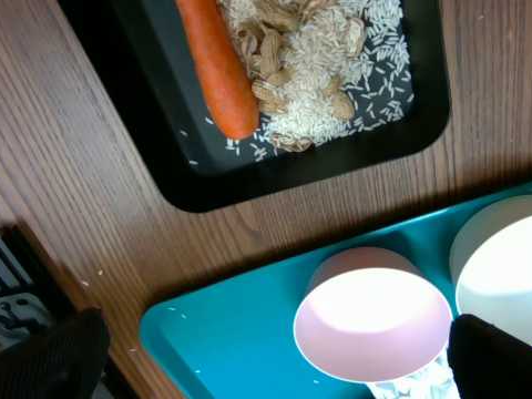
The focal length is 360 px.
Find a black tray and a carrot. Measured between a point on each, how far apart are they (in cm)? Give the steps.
Black tray: pixel (139, 59), depth ≈ 23.4 cm
Carrot: pixel (225, 83), depth ≈ 21.6 cm
Difference across the image ≈ 6.4 cm
Depth difference = 23.4 - 21.6 = 1.8 cm
Straight-line distance = √(difference across the image² + depth difference²) = √(6.4² + 1.8²) = 6.6 cm
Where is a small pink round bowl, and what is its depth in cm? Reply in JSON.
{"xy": [372, 320], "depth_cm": 32.4}
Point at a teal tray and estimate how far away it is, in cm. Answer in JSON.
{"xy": [215, 331], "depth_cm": 34.9}
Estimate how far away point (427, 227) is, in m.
0.283
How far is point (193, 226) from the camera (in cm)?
29.9
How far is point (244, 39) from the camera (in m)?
0.211
